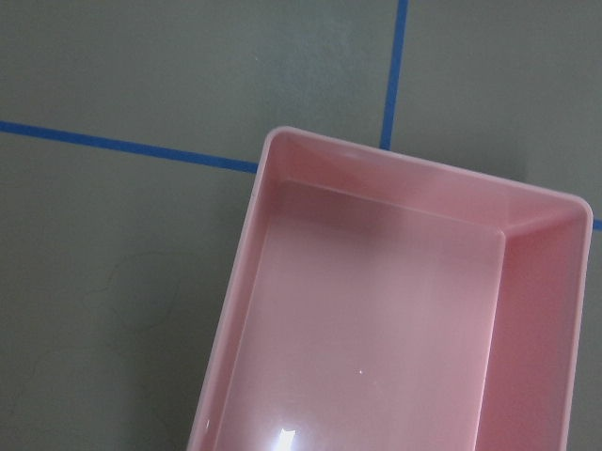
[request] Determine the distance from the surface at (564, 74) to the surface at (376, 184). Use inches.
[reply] 9.7 in.
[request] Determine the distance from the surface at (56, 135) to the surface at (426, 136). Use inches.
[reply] 13.8 in.
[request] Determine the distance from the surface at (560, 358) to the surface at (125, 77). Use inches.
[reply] 17.4 in.
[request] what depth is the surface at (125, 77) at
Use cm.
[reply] 41.8 cm.
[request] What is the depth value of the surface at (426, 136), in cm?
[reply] 42.6 cm.
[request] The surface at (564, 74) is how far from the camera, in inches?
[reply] 17.5 in.
